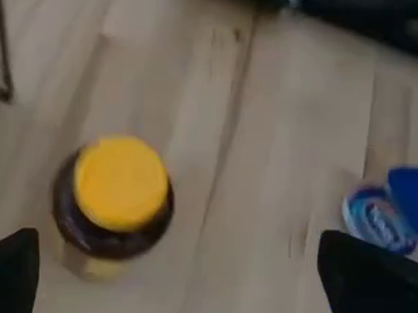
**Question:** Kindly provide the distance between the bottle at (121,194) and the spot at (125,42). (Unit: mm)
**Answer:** 239 millimeters

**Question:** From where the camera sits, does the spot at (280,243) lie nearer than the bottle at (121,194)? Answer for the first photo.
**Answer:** no

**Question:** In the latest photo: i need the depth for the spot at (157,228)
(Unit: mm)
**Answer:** 236 millimeters

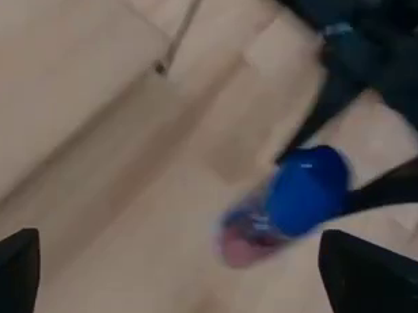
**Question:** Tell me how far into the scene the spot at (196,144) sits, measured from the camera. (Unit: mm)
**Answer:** 475 millimeters

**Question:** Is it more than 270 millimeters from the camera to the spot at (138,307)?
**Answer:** yes

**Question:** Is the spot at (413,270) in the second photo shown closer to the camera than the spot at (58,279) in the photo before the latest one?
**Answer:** yes

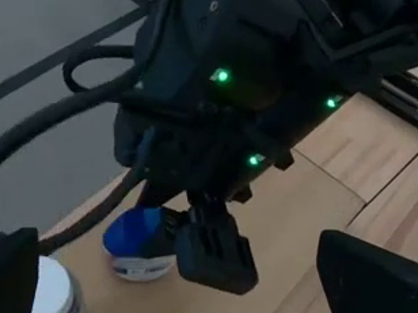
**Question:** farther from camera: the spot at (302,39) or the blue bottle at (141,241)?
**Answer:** the blue bottle at (141,241)

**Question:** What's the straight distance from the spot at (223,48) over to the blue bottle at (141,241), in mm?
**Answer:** 190 millimeters

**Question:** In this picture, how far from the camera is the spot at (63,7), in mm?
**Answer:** 2069 millimeters

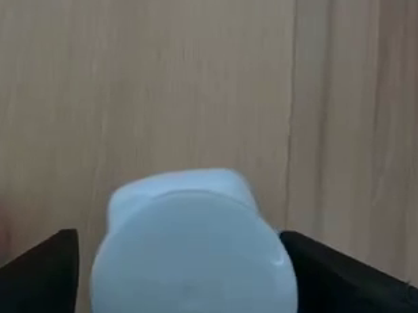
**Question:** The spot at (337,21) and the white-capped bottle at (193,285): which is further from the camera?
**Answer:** the spot at (337,21)

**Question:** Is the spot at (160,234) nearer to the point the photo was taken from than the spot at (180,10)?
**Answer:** yes

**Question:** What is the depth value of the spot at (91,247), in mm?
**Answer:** 158 millimeters

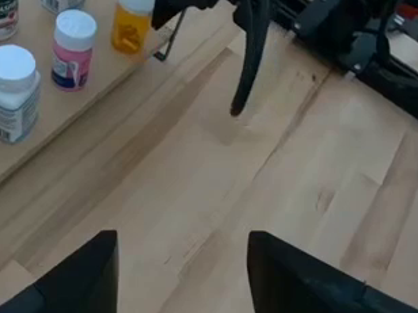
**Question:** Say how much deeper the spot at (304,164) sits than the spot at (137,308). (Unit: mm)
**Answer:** 180 millimeters

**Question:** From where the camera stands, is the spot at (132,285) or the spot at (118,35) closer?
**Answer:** the spot at (132,285)

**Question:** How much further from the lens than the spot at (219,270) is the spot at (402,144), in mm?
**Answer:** 221 millimeters

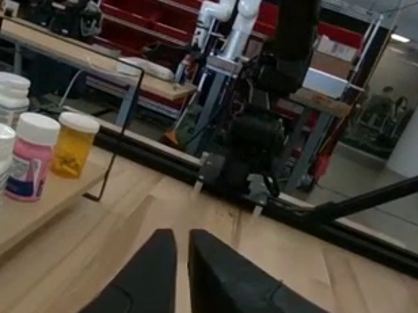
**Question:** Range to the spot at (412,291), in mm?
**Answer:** 705 millimeters

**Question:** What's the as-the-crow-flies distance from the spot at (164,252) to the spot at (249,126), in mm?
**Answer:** 663 millimeters

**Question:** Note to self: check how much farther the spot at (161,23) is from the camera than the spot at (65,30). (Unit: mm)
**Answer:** 1113 millimeters

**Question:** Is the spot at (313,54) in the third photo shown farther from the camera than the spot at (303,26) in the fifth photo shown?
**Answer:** no

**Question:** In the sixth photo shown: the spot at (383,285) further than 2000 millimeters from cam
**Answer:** no

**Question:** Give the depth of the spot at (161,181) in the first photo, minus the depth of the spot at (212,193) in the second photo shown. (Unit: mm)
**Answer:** -231 millimeters

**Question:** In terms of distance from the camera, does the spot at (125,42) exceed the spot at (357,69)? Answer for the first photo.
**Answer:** no

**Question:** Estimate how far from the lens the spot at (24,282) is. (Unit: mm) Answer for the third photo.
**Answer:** 87 millimeters

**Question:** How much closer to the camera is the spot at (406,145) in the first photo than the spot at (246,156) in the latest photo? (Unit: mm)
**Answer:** 295 millimeters

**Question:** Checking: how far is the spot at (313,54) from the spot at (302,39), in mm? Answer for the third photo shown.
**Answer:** 9 millimeters

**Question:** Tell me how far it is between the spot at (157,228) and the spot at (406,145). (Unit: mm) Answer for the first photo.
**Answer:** 334 millimeters

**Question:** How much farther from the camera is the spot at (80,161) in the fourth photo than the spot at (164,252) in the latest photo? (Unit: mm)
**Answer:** 71 millimeters

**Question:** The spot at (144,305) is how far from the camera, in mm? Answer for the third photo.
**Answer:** 414 millimeters

